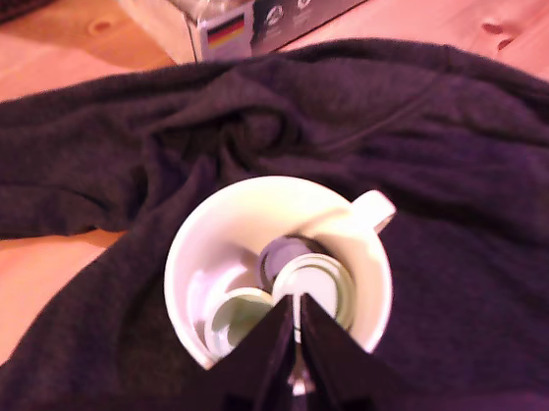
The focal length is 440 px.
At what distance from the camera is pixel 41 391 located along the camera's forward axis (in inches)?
7.76

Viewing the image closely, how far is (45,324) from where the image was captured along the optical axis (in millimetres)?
201

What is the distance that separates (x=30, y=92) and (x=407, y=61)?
241mm

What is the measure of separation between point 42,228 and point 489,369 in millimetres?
243

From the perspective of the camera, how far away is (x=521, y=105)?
280 mm

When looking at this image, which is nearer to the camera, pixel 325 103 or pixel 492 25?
pixel 325 103

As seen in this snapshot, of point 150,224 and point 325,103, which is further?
point 325,103

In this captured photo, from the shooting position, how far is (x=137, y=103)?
0.861ft

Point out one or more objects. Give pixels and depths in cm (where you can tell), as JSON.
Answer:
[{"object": "cup", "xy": [192, 265], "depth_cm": 16.7}, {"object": "coffee capsules", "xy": [310, 282]}]

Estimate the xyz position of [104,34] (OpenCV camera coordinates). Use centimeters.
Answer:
(-11.8, -11.9, 31.1)

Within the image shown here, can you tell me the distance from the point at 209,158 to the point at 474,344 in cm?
17.5

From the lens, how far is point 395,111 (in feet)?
0.869

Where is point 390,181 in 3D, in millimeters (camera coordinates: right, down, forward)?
(67, -14, 255)

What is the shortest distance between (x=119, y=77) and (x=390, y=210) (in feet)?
0.589

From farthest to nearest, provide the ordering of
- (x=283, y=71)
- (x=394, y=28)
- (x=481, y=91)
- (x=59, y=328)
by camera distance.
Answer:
(x=394, y=28), (x=481, y=91), (x=283, y=71), (x=59, y=328)

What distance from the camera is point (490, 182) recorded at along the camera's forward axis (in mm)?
250

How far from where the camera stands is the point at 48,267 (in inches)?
9.37

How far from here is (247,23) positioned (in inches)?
10.76
